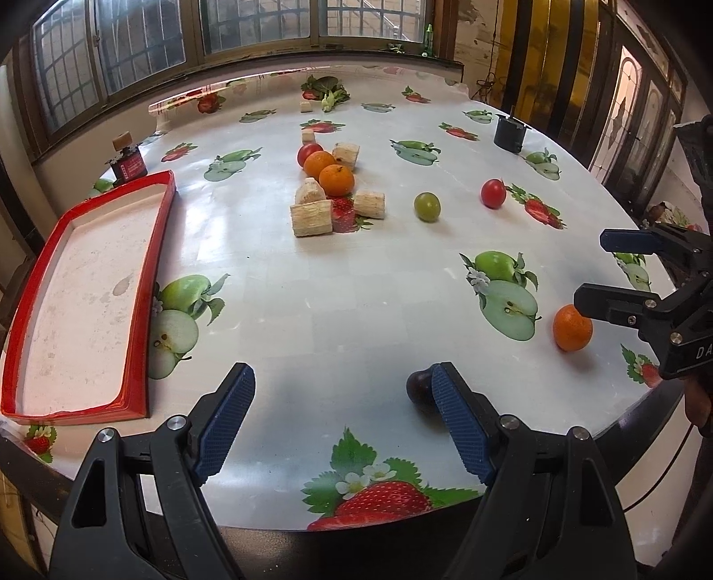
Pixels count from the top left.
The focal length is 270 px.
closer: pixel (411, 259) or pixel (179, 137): pixel (411, 259)
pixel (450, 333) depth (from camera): 17.6 centimetres
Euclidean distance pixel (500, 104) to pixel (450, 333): 165.8 centimetres
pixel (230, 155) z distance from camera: 35.3 centimetres
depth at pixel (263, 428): 13.7 centimetres
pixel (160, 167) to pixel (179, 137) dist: 16.0 centimetres
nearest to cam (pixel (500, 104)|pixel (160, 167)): pixel (160, 167)
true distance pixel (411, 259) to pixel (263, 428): 16.6 centimetres
